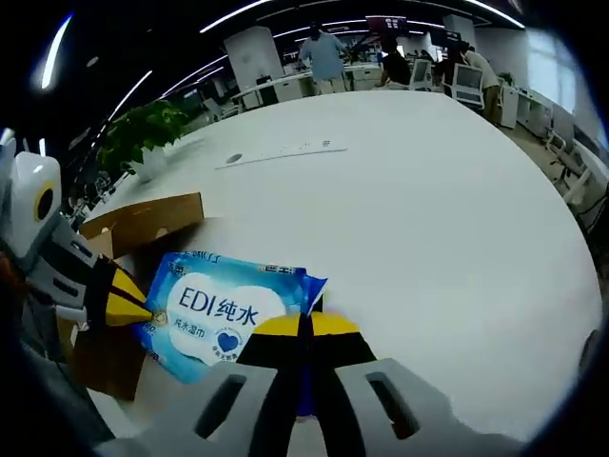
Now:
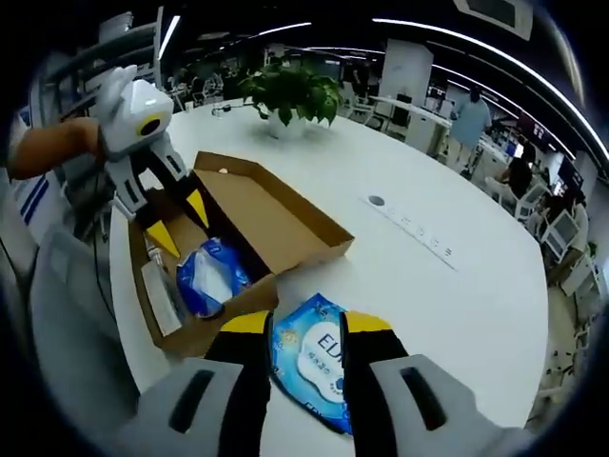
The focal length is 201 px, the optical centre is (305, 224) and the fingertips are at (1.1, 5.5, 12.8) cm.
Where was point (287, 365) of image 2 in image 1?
[166, 347]
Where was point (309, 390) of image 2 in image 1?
[197, 367]
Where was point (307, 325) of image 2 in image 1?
[168, 291]
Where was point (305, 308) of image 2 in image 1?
[162, 277]
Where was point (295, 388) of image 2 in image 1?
[184, 372]
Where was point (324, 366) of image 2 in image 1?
[195, 328]
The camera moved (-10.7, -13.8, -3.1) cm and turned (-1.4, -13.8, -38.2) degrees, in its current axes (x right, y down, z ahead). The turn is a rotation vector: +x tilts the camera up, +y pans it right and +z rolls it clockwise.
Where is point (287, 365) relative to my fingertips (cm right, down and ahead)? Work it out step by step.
Same point in image 1: (166, 347)
Lens distortion: too large to triangulate
Depth by eye ~ 18.0 cm
Right of the camera ~ -1.9 cm
Down from the camera ~ 15.3 cm
Offset = (right, down, depth) - fingertips = (-1.9, 15.3, 18.0) - (1.1, 5.5, 12.8) = (-3.0, 9.8, 5.2) cm
Between the fingers? no
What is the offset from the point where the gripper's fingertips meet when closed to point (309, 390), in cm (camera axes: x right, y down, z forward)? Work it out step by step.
Same point in image 1: (197, 367)
Lens distortion: too large to triangulate
Depth by eye ~ 16.1 cm
Right of the camera ~ 0.4 cm
Down from the camera ~ 17.8 cm
Offset = (right, down, depth) - fingertips = (0.4, 17.8, 16.1) - (1.1, 5.5, 12.8) = (-0.7, 12.3, 3.3) cm
Between the fingers? no
